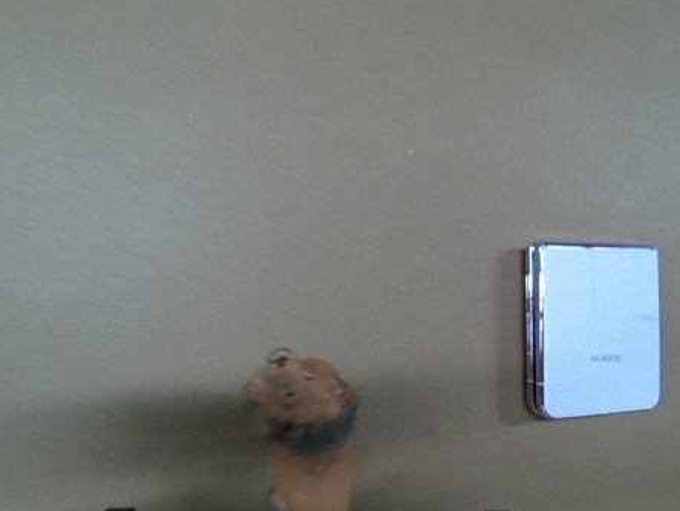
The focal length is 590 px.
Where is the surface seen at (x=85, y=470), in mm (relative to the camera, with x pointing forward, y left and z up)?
(237, 106, -89)

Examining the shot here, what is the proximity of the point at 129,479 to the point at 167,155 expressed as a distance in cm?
13.9

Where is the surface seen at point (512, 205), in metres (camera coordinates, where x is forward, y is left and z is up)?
(0.299, -0.088, 0.025)

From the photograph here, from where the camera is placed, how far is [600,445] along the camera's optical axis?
11.90 inches

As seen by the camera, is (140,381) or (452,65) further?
(452,65)

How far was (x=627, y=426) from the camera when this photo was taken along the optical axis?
30.8 cm

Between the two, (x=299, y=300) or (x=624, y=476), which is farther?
(x=624, y=476)

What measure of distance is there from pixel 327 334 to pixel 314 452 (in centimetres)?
7.1

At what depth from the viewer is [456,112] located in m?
0.294

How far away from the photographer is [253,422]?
0.256 m

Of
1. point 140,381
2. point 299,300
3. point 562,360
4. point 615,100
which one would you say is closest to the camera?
point 140,381

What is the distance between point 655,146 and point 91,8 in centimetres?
29.0

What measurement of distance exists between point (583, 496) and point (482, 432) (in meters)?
0.071

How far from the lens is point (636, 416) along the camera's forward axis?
0.309 metres

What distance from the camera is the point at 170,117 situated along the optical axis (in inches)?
10.18

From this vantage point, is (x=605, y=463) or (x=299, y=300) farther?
(x=605, y=463)

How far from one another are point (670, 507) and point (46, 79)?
0.376 meters

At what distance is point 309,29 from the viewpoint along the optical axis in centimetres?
27.8

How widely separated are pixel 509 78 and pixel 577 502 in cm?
22.3

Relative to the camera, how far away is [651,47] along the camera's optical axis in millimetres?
329

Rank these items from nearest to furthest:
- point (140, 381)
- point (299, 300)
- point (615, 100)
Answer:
1. point (140, 381)
2. point (299, 300)
3. point (615, 100)

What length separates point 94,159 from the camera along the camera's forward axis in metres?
0.249

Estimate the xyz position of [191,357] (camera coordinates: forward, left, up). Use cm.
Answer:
(25.2, 6.4, -4.4)
